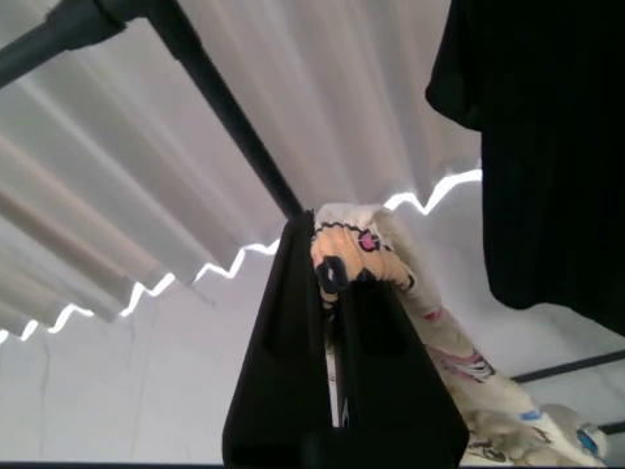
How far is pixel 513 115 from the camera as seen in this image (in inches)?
20.84

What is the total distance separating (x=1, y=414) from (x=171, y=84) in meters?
1.541

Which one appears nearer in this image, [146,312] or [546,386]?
[546,386]

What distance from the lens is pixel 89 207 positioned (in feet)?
4.219

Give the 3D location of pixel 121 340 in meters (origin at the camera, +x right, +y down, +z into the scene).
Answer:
(-0.745, 0.416, 1.595)

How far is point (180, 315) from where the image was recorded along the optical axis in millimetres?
1575

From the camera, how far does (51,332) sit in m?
1.730

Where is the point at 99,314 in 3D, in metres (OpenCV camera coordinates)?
(-0.840, 0.318, 1.606)

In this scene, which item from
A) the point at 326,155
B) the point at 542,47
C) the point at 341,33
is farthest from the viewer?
the point at 326,155

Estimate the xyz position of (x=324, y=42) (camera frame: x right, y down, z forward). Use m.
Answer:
(0.027, -0.450, 0.999)

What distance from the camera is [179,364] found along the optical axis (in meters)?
1.461

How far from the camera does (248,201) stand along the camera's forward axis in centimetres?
140.4

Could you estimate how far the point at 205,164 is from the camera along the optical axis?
1248mm

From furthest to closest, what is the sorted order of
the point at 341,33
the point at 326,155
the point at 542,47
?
the point at 326,155
the point at 341,33
the point at 542,47

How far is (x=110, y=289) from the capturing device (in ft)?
5.068

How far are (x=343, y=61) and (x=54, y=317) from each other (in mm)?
1541

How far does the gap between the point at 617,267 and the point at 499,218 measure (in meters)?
0.163

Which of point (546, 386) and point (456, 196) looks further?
point (456, 196)

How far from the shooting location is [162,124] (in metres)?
1.101

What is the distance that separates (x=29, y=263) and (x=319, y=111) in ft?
3.502

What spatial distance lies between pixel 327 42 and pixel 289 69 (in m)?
0.111

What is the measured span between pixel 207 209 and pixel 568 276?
1.064 metres

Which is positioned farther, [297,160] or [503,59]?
[297,160]
